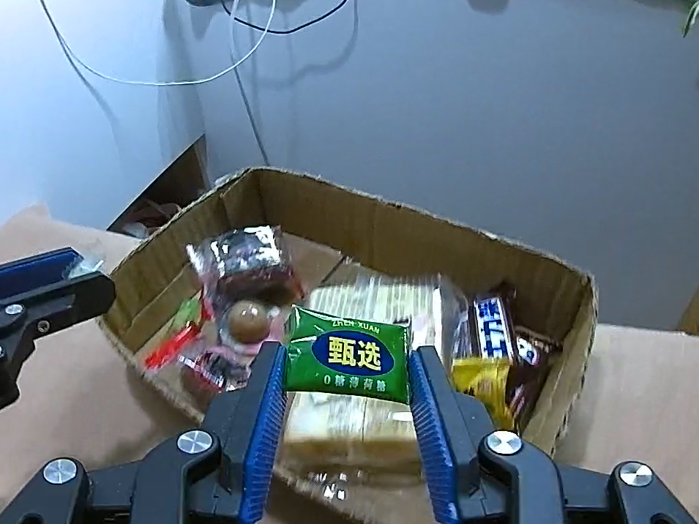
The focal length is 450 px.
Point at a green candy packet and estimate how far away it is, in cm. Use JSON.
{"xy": [342, 356], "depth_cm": 12.0}
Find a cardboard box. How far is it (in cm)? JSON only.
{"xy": [391, 238], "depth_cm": 30.2}
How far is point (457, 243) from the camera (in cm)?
27.3
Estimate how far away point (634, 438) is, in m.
0.210
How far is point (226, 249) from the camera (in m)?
0.288
